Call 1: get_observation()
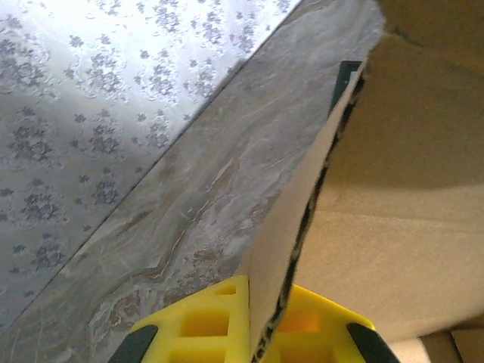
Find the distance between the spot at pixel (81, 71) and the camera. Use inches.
13.2
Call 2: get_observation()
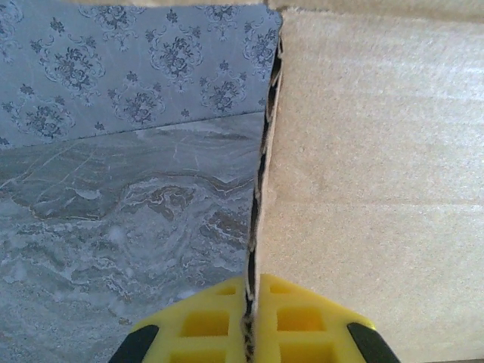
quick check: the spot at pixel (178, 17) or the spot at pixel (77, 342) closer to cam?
spot at pixel (77, 342)
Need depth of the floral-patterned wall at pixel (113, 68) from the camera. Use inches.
13.7
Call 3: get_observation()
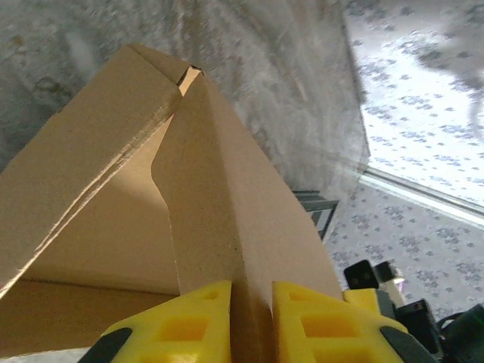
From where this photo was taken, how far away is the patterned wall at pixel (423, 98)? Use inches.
17.7
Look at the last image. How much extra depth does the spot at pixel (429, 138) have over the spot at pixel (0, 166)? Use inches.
14.8
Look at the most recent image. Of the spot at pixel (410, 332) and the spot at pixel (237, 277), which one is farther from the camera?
spot at pixel (410, 332)
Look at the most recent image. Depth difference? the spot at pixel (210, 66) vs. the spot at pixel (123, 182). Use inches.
2.0
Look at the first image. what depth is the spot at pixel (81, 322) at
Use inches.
15.5
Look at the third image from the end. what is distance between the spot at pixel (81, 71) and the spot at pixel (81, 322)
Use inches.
12.7
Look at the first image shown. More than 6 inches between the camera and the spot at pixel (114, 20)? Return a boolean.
true
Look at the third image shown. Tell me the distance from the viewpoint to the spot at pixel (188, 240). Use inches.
4.4
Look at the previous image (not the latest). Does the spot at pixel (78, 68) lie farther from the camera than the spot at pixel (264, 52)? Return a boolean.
false
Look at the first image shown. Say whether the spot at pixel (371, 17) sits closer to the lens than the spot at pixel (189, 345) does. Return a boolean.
false
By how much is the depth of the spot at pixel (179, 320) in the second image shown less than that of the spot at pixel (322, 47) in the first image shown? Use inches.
17.4
